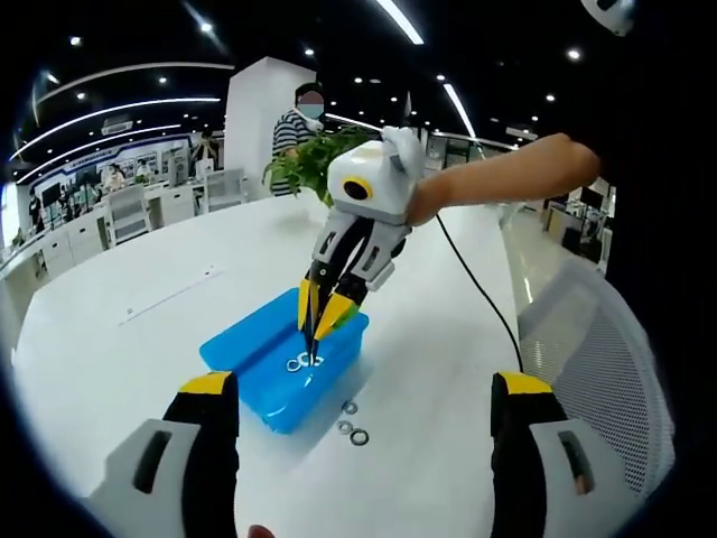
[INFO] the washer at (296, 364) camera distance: 10.3 in.
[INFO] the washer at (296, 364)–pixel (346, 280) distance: 5.2 in.
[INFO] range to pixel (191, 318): 11.9 in.
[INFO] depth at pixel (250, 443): 6.3 in.
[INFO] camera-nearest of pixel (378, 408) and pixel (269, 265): Pixel (378, 408).
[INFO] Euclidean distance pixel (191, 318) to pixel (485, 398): 17.3 in.
